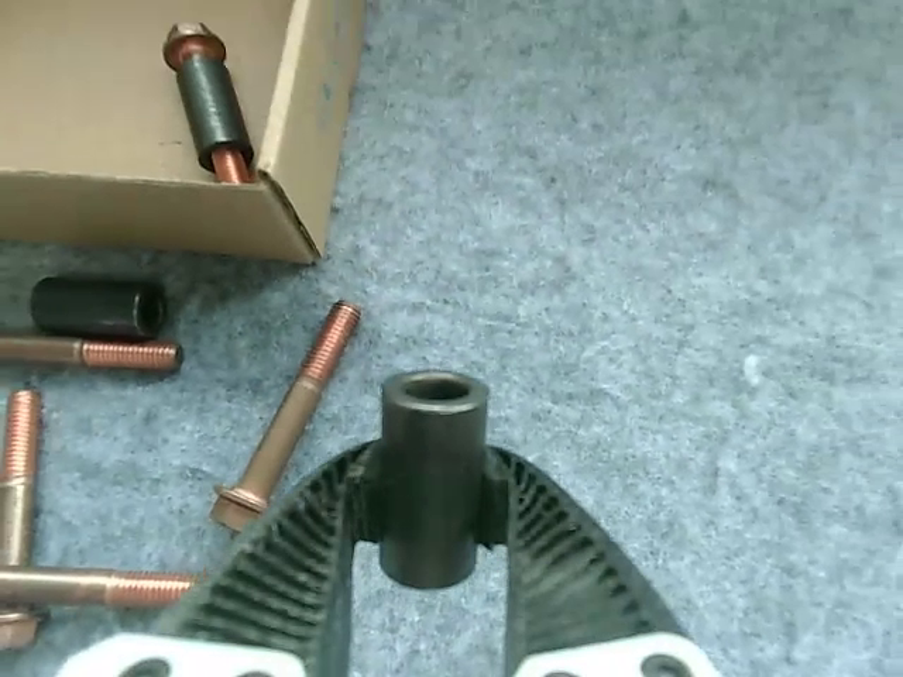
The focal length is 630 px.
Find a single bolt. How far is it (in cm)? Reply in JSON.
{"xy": [289, 415], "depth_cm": 18.9}
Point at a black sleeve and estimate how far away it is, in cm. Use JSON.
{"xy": [431, 487], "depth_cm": 10.8}
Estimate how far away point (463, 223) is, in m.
0.216
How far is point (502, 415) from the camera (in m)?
0.196
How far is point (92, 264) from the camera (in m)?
0.216
